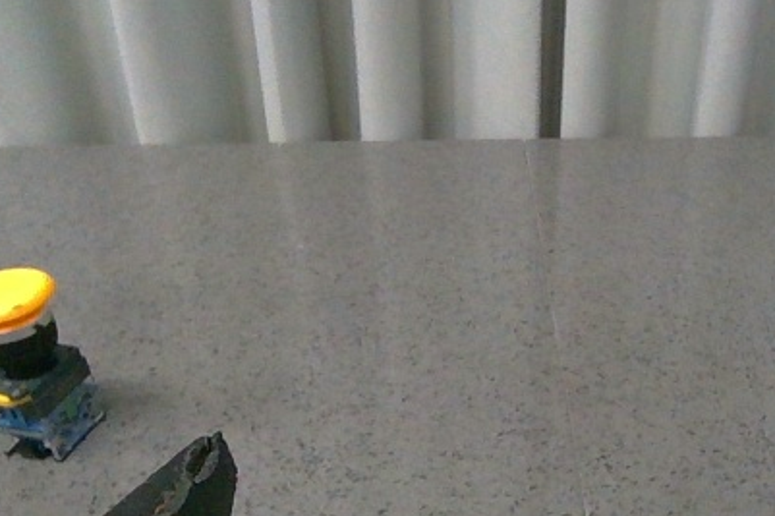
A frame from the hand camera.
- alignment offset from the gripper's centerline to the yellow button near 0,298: left 188 mm and down 86 mm
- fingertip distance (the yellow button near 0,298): 274 mm
